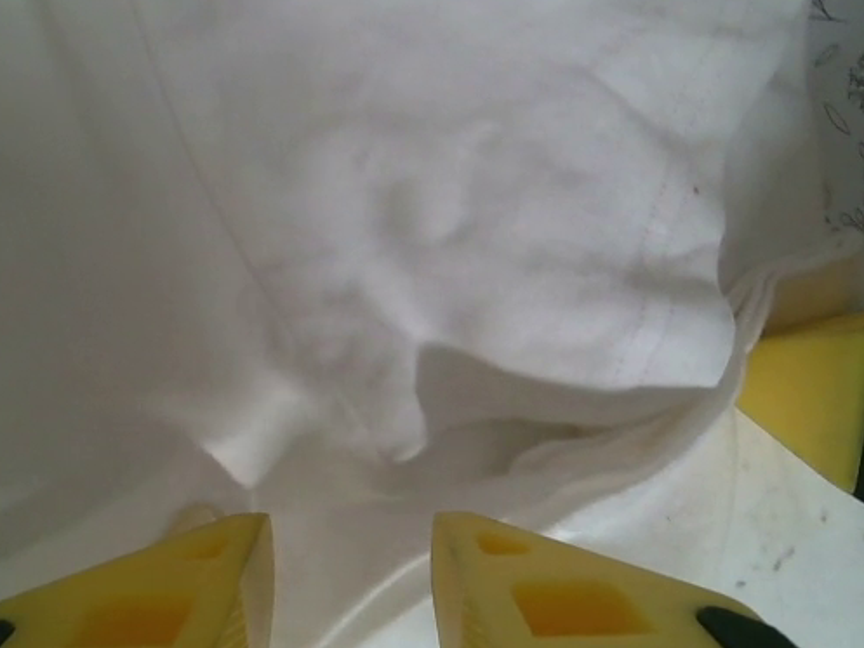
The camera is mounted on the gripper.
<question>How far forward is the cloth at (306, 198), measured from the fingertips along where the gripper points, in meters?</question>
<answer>0.060 m</answer>
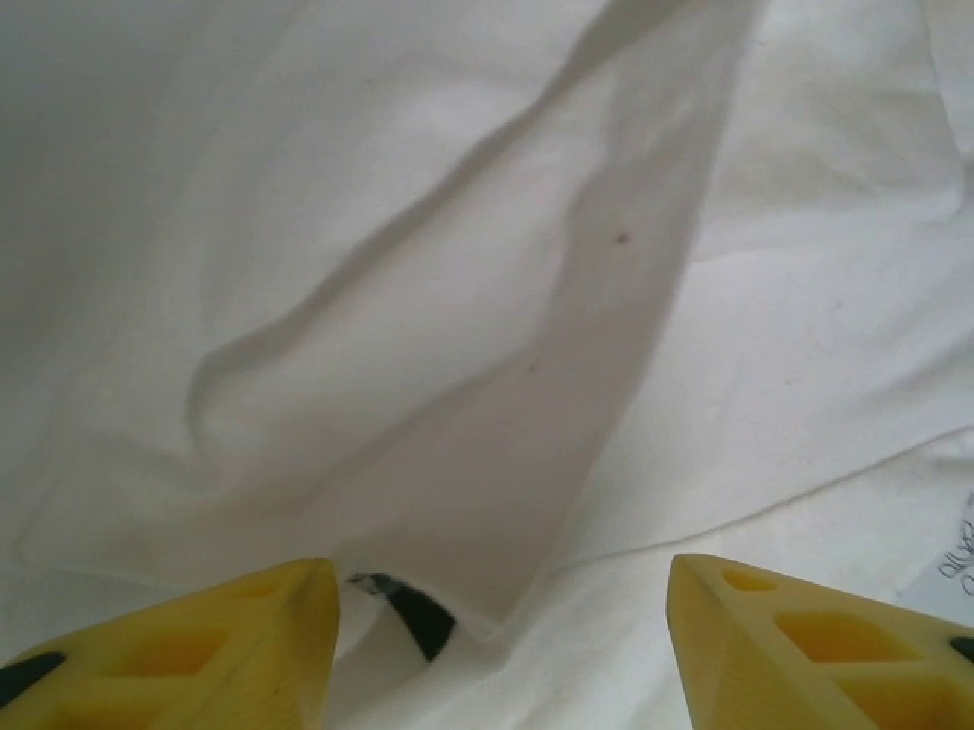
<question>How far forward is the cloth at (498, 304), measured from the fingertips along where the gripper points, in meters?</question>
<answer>0.047 m</answer>
